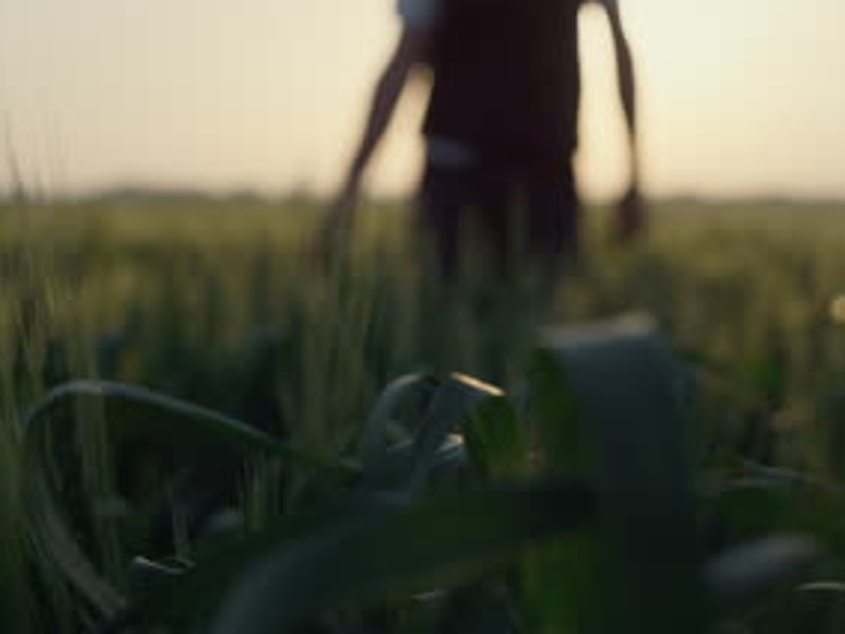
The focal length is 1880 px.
Could you estimate how far the dark trousers is from the camera?

4.15 meters

